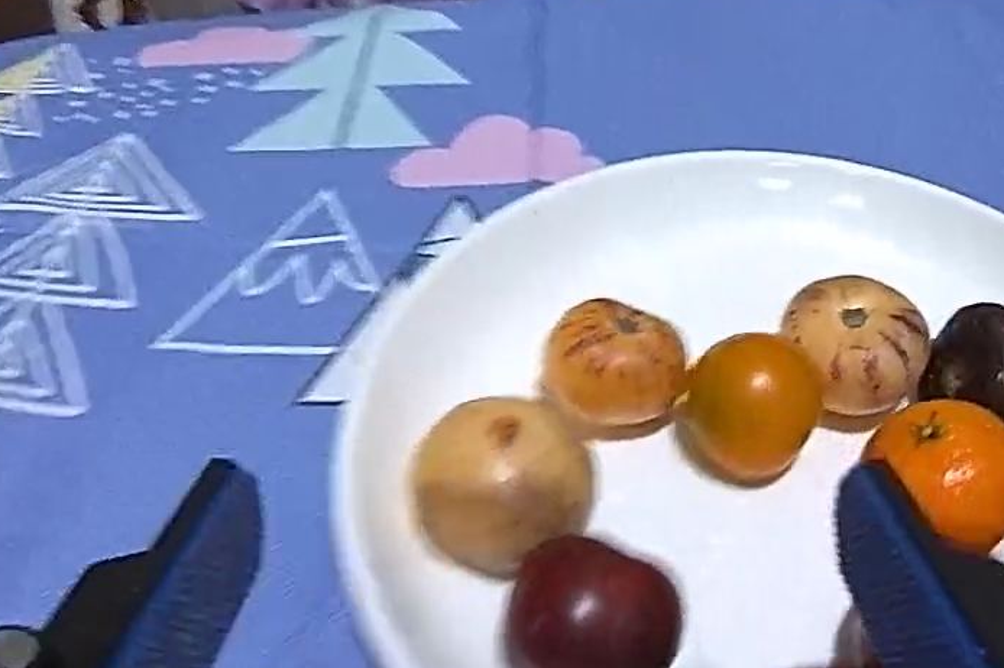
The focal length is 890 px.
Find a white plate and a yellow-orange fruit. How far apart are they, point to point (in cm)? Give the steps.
White plate: pixel (504, 247), depth ≈ 28.0 cm
Yellow-orange fruit: pixel (753, 407), depth ≈ 22.4 cm
Difference in the image plane ≈ 7.8 cm
Depth difference = 28.0 - 22.4 = 5.6 cm
Total distance = √(difference in the image plane² + depth difference²) = √(7.8² + 5.6²) = 9.6 cm
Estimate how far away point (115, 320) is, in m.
0.296
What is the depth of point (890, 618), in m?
0.091
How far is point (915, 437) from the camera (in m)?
0.204
